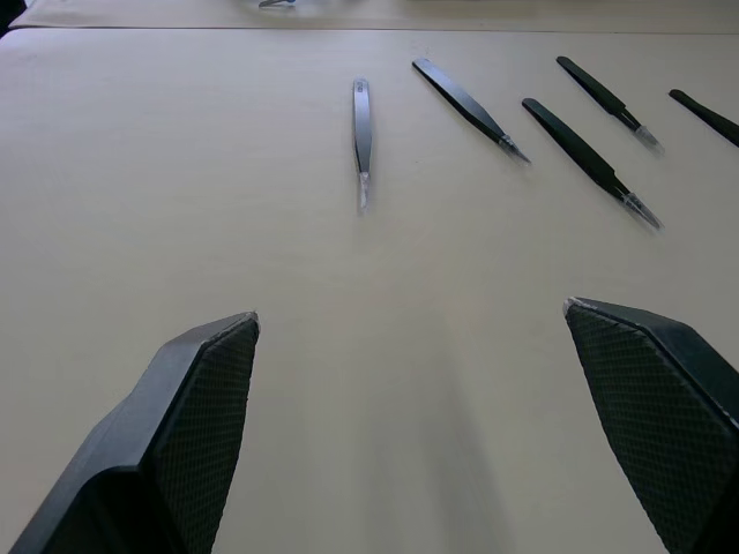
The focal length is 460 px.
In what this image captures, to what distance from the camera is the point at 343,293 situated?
174 millimetres

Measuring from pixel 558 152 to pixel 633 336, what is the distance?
19.9 centimetres

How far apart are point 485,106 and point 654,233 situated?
12.1cm

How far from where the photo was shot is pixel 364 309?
17.0cm

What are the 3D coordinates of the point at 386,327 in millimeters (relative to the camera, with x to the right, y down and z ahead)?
(6, 19, 166)

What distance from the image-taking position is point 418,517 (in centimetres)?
12.8

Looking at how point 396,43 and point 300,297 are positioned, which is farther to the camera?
point 396,43

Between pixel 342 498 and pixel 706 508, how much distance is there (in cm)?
9.1

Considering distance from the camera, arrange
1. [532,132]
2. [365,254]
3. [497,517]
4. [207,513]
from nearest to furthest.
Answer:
[207,513] < [497,517] < [365,254] < [532,132]

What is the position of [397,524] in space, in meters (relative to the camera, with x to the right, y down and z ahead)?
(0.008, 0.069, 0.126)

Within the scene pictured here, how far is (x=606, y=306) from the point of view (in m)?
0.091

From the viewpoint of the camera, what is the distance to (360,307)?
0.560 feet

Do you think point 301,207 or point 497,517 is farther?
point 301,207

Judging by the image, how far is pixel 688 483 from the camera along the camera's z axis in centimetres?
6.3

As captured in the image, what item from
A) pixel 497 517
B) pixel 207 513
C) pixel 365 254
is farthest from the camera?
pixel 365 254

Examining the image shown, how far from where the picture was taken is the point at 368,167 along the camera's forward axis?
0.743 feet

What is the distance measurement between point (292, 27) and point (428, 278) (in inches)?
9.86

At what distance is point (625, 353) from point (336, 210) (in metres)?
0.146

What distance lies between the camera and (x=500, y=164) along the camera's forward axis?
0.777 ft

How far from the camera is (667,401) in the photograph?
6.7 centimetres

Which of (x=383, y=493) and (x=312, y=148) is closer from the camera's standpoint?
(x=383, y=493)

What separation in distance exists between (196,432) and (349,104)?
23.4 cm

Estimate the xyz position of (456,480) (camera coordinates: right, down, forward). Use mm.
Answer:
(26, 61, 135)
